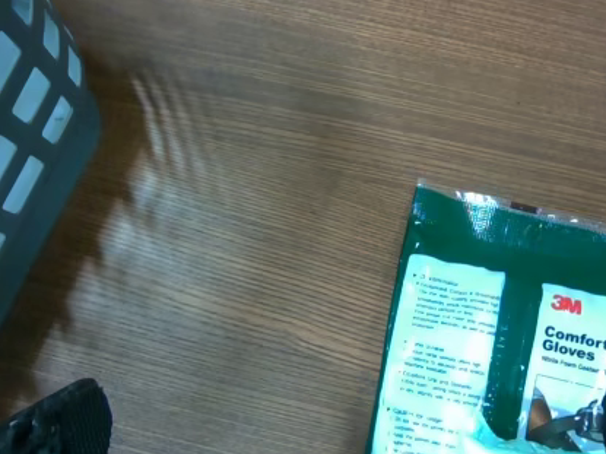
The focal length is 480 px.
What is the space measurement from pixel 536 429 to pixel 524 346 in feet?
0.132

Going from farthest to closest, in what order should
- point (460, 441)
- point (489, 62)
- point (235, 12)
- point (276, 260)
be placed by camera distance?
point (235, 12)
point (489, 62)
point (276, 260)
point (460, 441)

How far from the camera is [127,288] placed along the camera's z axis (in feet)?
0.884

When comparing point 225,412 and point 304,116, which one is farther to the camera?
point 304,116

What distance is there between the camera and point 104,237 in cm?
27.8

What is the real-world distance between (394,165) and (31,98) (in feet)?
0.593

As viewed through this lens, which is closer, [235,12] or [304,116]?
[304,116]

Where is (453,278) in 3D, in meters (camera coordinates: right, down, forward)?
(0.080, 0.027, 0.243)

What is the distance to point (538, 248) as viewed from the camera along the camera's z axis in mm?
245

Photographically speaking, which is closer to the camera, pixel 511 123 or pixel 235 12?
pixel 511 123

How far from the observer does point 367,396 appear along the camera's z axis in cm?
24.4

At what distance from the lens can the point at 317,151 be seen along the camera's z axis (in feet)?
0.926

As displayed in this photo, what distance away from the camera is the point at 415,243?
25.3 cm

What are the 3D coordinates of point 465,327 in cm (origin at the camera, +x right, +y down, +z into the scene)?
(8.3, 5.2, 23.4)

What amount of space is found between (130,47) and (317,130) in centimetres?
13.0

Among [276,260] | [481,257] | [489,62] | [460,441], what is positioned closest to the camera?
[460,441]

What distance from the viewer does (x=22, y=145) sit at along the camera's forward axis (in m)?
0.221

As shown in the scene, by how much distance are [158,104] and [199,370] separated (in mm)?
159

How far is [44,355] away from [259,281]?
11.9cm

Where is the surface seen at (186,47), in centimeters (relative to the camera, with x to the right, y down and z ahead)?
(-7.2, -11.2, 30.8)

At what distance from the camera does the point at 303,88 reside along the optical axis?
0.294 metres

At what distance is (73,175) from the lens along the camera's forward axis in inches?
10.86

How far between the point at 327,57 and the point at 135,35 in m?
0.122
